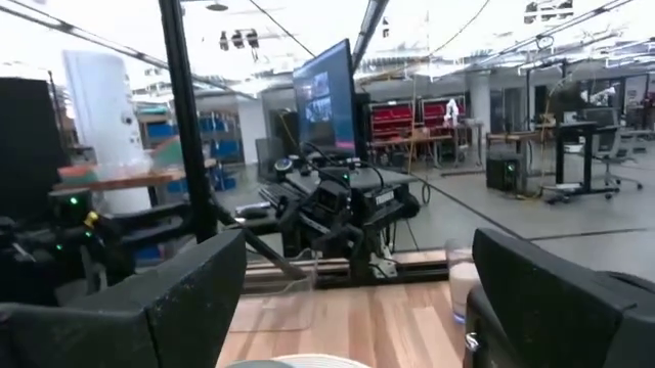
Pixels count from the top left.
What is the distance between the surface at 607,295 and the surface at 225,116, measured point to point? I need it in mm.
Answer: 5426 mm
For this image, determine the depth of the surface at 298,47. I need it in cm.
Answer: 513 cm
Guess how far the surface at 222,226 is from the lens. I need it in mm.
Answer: 858 mm
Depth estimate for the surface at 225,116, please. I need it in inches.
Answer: 201 in
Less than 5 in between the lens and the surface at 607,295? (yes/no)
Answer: yes
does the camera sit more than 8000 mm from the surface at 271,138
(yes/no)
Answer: no
